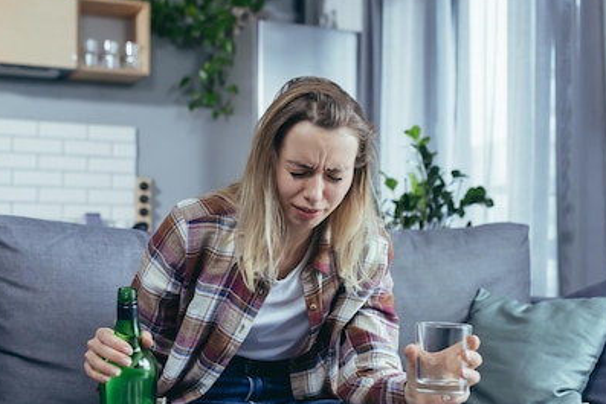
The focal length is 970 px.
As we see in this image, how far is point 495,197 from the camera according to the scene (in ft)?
11.5

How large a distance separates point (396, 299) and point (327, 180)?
0.76 meters

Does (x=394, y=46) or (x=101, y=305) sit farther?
(x=394, y=46)

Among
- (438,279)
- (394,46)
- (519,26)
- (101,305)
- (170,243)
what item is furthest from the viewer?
(394,46)

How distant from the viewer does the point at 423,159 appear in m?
3.38

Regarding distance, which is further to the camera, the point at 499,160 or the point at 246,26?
the point at 246,26

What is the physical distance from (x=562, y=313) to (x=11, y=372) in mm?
1196

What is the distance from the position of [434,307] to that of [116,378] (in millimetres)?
1064

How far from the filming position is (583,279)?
302cm

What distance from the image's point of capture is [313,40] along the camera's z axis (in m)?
4.47

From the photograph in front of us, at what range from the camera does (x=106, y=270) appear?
1967 mm

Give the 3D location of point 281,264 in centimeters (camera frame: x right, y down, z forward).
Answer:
(-4, 11, 173)

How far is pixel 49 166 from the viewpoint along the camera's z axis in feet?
15.3

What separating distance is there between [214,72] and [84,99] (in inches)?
25.9

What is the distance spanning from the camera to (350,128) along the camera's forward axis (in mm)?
1632

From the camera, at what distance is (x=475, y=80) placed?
12.0ft

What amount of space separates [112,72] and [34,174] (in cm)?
62

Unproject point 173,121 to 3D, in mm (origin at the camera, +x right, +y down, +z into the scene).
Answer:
(-665, -414, 5000)

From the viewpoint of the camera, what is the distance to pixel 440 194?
10.8 feet

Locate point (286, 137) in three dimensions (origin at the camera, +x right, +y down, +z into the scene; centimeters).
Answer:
(-3, -11, 163)

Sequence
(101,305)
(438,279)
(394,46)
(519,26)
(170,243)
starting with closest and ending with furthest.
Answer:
(170,243) < (101,305) < (438,279) < (519,26) < (394,46)

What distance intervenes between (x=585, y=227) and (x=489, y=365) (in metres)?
0.99

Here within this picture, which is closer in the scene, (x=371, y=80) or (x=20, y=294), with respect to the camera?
(x=20, y=294)
